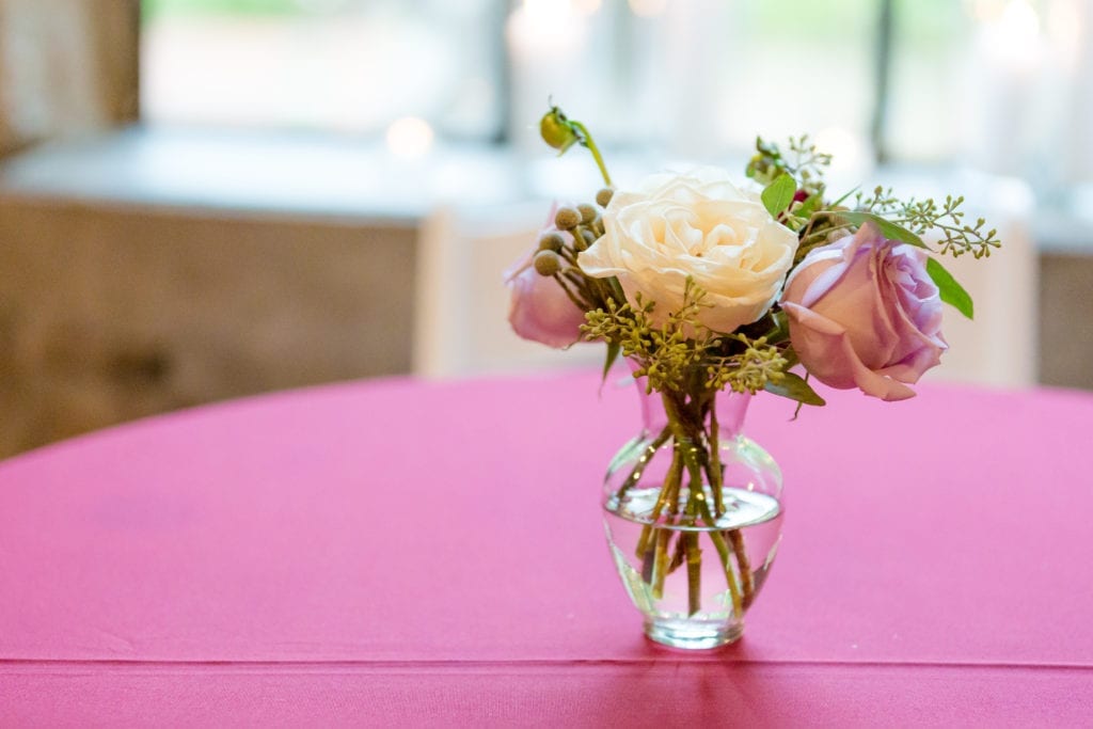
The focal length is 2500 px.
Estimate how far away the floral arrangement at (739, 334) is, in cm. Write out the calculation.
Edges: (751, 155), (748, 605)
Real span: about 18.4 cm
Apparent span = sqrt((751 - 748)^2 + (605 - 155)^2) = 450 px
Distance from the camera = focal length * real span / apparent span = 2500 * 18.4 / 450 = 102.2 cm
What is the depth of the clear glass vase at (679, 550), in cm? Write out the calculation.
Edges: (719, 393), (719, 647)
Real span: about 11.1 cm
Apparent span = 647 - 393 = 254 px
Distance from the camera = focal length * real span / apparent span = 2500 * 11.1 / 254 = 109.3 cm
